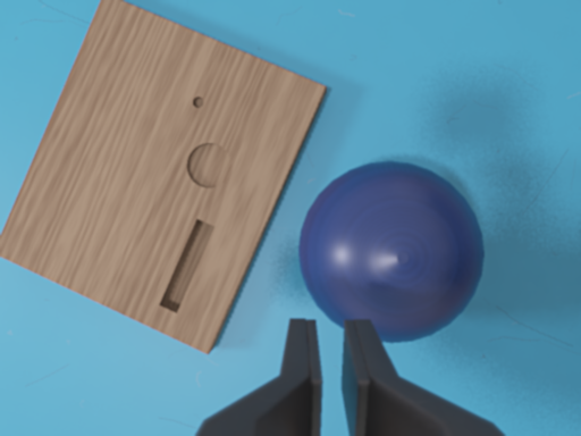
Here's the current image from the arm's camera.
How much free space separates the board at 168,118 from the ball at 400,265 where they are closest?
about 2.0 centimeters
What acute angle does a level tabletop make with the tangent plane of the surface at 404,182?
about 48 degrees
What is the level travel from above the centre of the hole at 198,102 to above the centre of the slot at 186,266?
about 7.1 centimeters
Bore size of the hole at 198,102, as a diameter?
about 0.5 centimeters
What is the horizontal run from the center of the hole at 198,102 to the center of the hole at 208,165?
about 2.8 centimeters
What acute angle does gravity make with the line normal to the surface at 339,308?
about 52 degrees
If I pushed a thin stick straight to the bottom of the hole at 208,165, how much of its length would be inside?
about 0.3 centimeters
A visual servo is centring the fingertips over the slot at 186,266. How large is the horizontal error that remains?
about 6.2 centimeters
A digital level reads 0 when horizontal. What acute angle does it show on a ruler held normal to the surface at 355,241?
about 66 degrees
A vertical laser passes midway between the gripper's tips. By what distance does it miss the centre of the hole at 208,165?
about 7.7 centimeters
